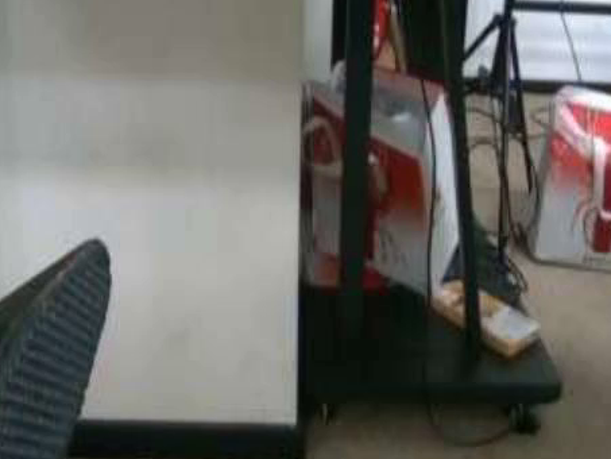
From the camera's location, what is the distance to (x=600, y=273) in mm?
1523

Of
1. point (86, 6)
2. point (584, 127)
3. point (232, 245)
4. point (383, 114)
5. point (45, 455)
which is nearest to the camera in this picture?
point (45, 455)

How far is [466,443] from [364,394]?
17.1 centimetres

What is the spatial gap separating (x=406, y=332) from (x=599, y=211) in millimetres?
617

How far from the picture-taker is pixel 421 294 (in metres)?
1.226

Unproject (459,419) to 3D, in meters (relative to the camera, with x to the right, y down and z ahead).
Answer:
(0.256, 0.233, 1.088)

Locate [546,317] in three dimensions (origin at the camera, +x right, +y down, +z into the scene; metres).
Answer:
(0.502, 0.137, 1.354)

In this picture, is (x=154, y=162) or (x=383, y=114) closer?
(x=154, y=162)

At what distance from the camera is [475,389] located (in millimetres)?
1026

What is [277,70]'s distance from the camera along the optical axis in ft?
2.705

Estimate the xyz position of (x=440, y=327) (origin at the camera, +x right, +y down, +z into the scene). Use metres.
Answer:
(0.238, 0.128, 1.150)

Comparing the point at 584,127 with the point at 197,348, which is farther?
the point at 584,127

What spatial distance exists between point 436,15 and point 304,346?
1.553ft

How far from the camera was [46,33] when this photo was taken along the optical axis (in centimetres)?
80.6

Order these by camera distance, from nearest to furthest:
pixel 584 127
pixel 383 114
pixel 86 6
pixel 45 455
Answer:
pixel 45 455 < pixel 86 6 < pixel 383 114 < pixel 584 127

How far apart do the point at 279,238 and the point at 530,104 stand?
2.238 metres

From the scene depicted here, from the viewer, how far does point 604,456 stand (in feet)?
3.356

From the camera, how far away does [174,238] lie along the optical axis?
0.888m

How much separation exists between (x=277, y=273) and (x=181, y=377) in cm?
18.4

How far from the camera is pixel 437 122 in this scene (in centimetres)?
105.1

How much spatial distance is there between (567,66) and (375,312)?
2109 millimetres

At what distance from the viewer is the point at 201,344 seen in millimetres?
936

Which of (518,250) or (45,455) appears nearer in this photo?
(45,455)
